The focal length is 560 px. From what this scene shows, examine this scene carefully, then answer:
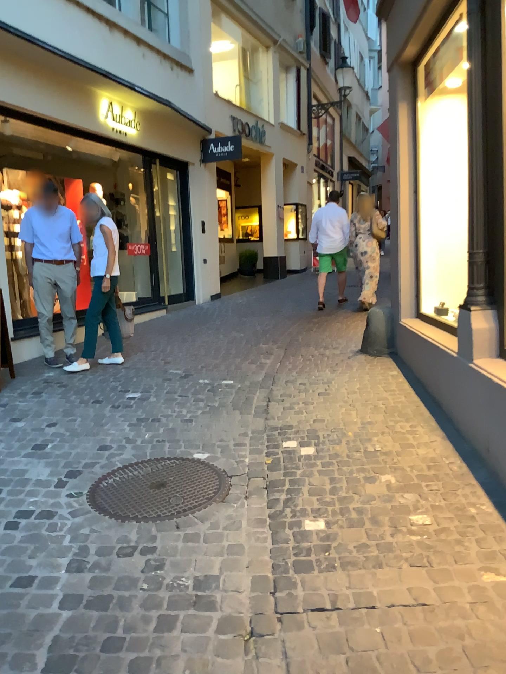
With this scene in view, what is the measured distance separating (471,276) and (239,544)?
1.97m

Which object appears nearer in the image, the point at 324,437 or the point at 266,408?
the point at 324,437

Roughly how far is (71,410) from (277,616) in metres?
2.57

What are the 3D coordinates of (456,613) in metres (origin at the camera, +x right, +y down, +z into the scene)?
(0.69, 0.97, 1.90)

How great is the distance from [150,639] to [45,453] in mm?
1788

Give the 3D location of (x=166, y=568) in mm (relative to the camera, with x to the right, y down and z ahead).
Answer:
(-342, 954, 2232)

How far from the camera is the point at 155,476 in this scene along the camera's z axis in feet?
10.0

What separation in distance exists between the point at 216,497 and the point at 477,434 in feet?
4.83

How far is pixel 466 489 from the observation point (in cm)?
274

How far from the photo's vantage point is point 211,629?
74.4 inches

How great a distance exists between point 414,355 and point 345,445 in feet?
4.73

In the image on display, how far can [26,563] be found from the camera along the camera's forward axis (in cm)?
228

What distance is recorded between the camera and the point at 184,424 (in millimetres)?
3844

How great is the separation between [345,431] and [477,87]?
2.16 metres

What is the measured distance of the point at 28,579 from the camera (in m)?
2.17

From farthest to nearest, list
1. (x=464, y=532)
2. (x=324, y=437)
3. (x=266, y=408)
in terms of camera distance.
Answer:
(x=266, y=408), (x=324, y=437), (x=464, y=532)

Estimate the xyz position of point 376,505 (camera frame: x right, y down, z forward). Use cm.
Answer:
(59, 83, 264)

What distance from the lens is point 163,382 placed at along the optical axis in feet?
15.6

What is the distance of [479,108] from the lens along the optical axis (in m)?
3.09

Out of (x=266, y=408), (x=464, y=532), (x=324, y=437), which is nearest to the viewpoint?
(x=464, y=532)

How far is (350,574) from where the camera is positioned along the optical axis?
2150 millimetres
